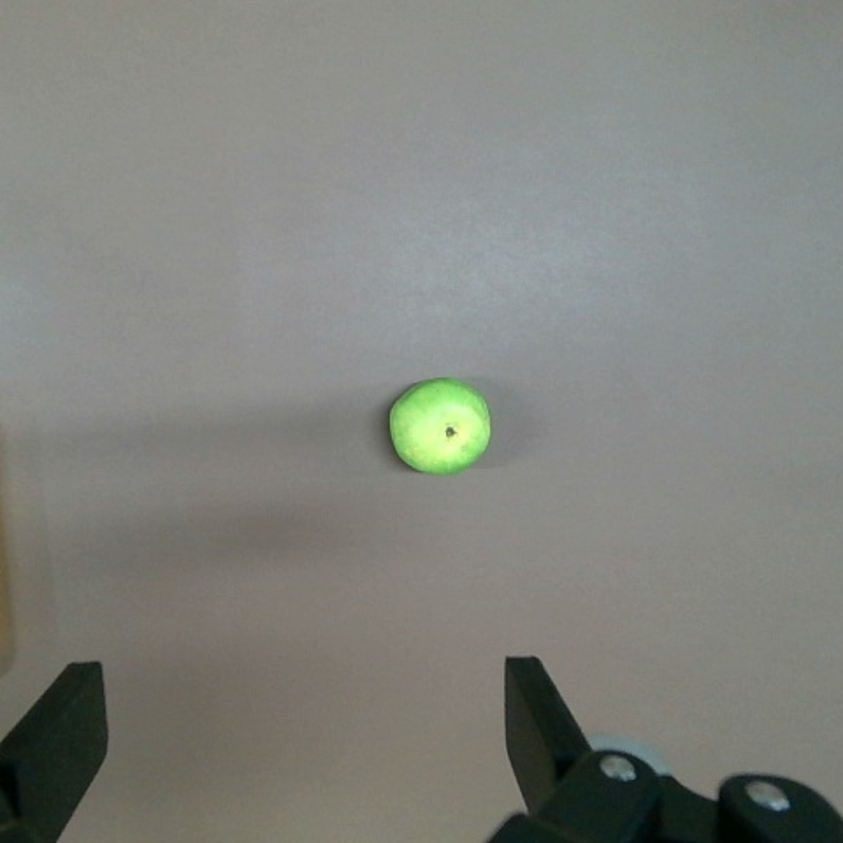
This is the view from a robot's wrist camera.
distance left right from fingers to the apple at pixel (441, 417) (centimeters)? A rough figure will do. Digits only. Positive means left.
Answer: -8
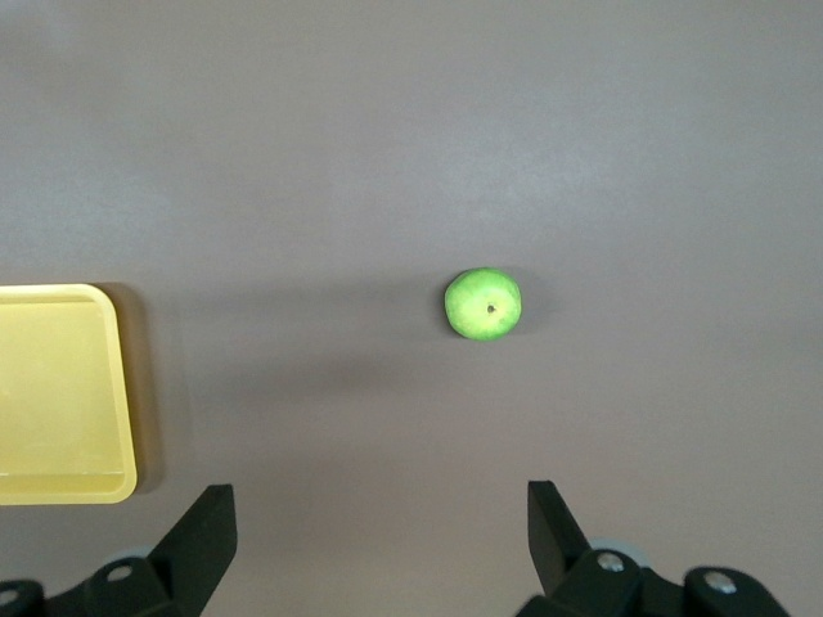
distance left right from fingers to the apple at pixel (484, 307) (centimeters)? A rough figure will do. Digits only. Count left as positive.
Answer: -8
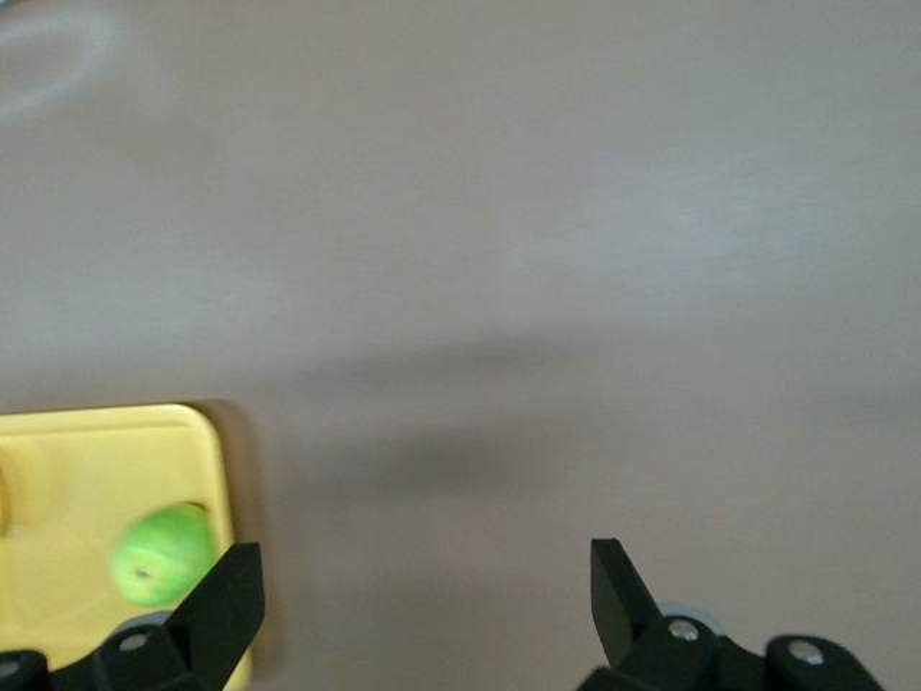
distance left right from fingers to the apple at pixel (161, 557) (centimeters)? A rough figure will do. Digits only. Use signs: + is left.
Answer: 23
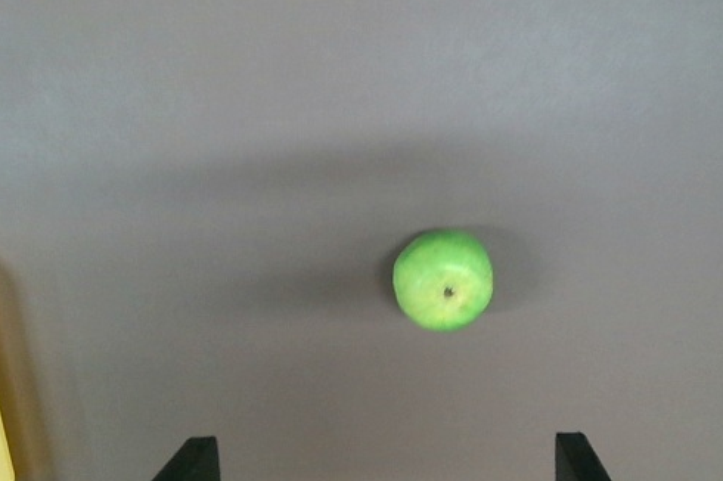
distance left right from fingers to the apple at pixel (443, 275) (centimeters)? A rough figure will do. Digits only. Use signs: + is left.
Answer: -3
